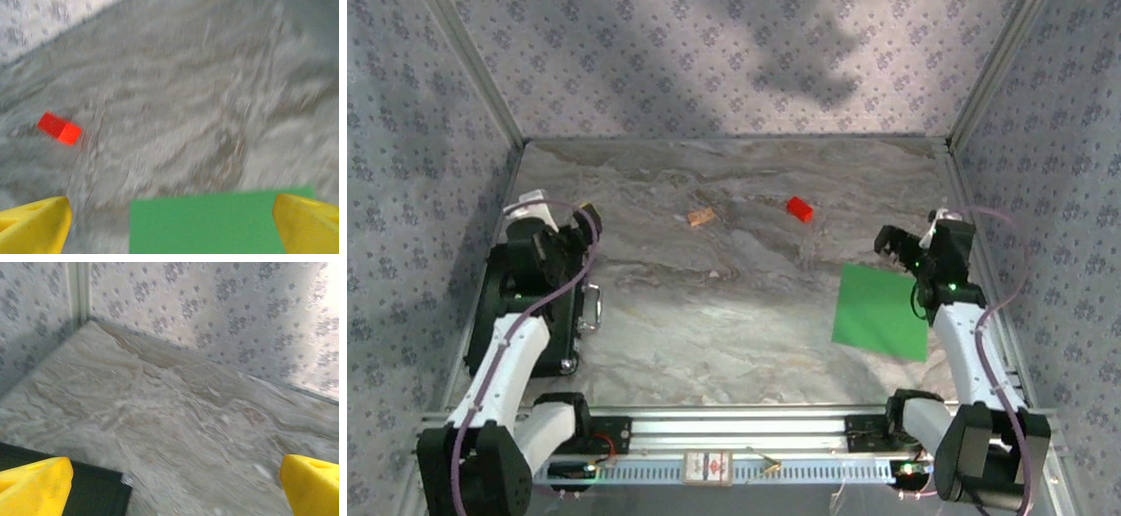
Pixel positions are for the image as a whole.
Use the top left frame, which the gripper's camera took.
> what is distance of the small red block located at (59, 128) to the camera
[A] 57.8 centimetres
[B] 111.0 centimetres
[C] 30.1 centimetres
C
> Is the camera closer to the sheet located at (212, 223) than to the point at (116, 148)?
[A] No
[B] Yes
B
> Based on this photo, what's the distance between the small red block located at (59, 128) and the sheet located at (212, 223)?
[A] 9.0 centimetres
[B] 5.5 centimetres
[C] 14.8 centimetres
[D] 24.4 centimetres
D
> Can you tell how far the point at (258, 137) is from the camera?
[A] 12.5 centimetres
[B] 23.4 centimetres
B
> farther from camera: the point at (253, 197) or the point at (38, 224)?
[A] the point at (253, 197)
[B] the point at (38, 224)
A
> Give the depth of the point at (218, 194) relative to the camera.
[A] 10.4 centimetres
[B] 4.8 centimetres
[C] 22.4 centimetres
C
